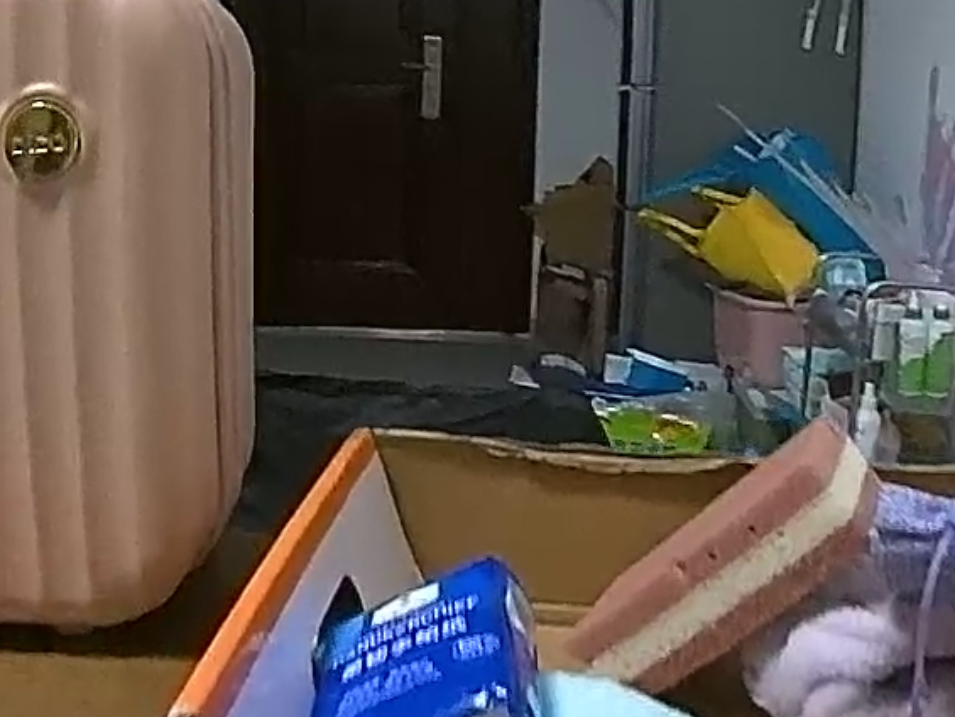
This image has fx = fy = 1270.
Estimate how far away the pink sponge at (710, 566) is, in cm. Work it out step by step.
True span: about 3.9 cm
Edge pixels: (679, 528), (762, 630)
Span in the image = sqrt((762 - 679)^2 + (630 - 528)^2) = 132 px
Distance = focal length * true span / span in the image = 1270 * 3.9 / 132 = 37.5 cm
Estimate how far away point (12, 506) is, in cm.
40.8
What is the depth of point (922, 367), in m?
1.812
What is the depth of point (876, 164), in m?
2.647
